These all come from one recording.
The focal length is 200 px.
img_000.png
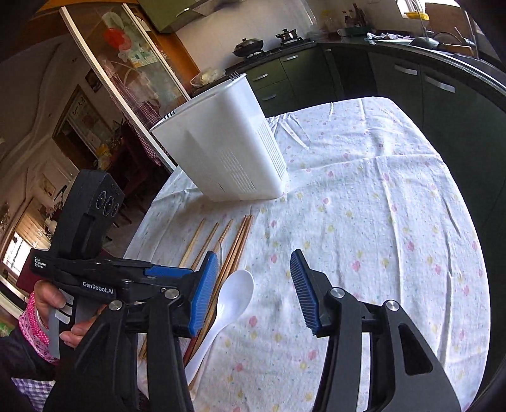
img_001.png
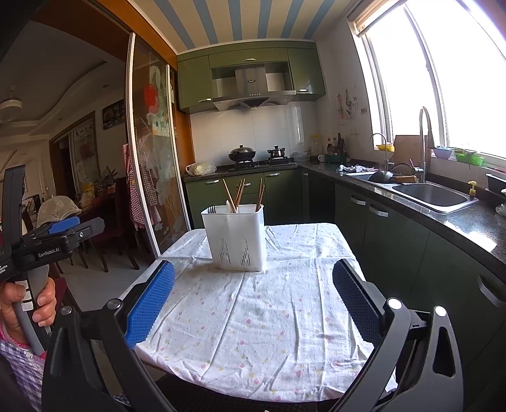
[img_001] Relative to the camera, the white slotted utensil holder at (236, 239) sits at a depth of 45.0 cm.
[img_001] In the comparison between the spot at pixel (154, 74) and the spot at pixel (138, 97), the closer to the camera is the spot at pixel (138, 97).
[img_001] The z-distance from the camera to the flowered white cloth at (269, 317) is 32.3 cm.
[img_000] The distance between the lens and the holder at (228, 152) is 21.8 cm.
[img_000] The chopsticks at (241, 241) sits 24.0 cm from the camera.
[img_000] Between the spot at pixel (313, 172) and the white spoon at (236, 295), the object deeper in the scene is the spot at pixel (313, 172).
